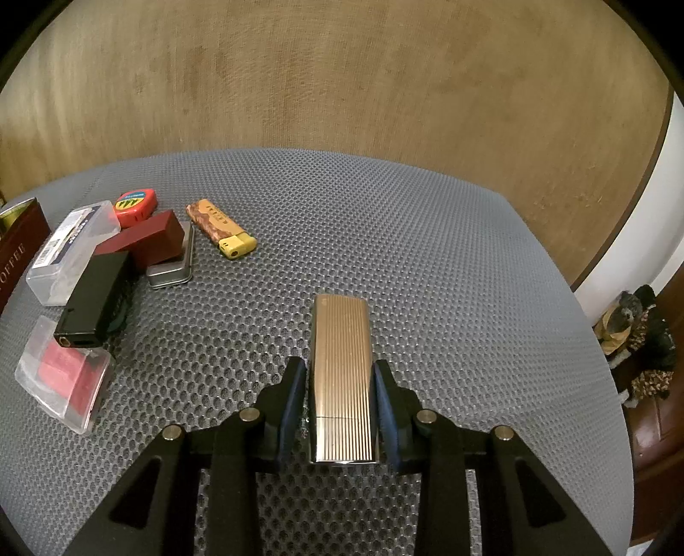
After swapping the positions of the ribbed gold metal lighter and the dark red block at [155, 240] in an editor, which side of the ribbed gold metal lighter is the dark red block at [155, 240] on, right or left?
Right.
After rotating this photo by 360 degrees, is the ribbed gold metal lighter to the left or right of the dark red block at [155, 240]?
Right.
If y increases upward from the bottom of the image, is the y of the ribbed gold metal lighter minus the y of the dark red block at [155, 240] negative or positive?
Negative.
